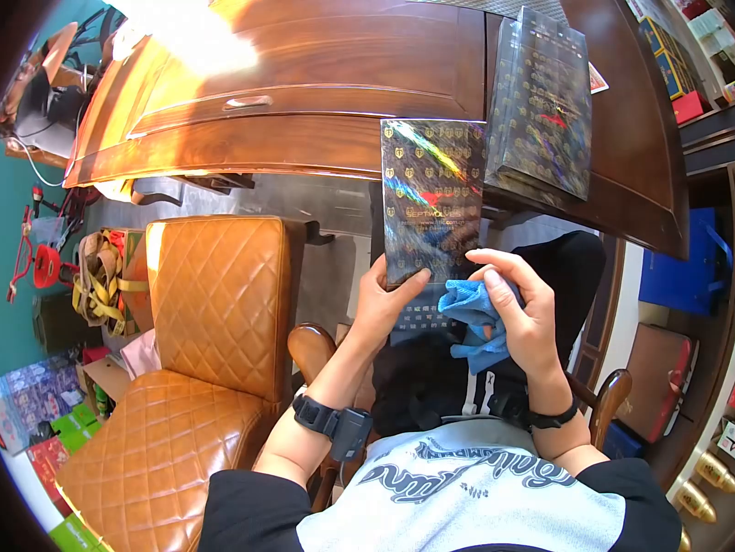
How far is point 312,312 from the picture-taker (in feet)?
3.443

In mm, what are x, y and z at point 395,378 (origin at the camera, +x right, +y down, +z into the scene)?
(43, 163, 426)

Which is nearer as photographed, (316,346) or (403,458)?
(403,458)

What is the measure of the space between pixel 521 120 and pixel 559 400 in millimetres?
295

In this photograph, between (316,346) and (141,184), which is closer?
(316,346)

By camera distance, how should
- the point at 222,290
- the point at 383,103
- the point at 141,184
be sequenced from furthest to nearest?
the point at 141,184 > the point at 222,290 > the point at 383,103

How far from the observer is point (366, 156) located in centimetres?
30.5

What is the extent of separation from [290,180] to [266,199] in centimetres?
14.9

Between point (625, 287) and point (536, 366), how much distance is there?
3.120ft

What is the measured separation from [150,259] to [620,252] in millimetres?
1576

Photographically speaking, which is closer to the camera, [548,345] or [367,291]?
[548,345]

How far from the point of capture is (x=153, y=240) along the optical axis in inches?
24.41

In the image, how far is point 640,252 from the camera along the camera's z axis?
27.31 inches

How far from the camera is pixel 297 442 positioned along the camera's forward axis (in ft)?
0.960

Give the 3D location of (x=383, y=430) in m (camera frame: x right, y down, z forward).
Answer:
(0.020, 0.237, 0.387)

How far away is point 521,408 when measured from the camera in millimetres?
280

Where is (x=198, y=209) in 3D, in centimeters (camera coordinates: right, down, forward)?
(-76.6, -29.3, 108.0)

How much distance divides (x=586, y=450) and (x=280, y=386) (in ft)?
2.029

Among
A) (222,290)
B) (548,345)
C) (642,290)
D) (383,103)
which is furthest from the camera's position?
(642,290)

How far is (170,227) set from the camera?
24.23 inches

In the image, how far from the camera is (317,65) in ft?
0.974

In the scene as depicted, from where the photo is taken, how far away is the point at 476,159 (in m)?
0.244

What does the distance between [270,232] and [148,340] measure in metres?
0.655
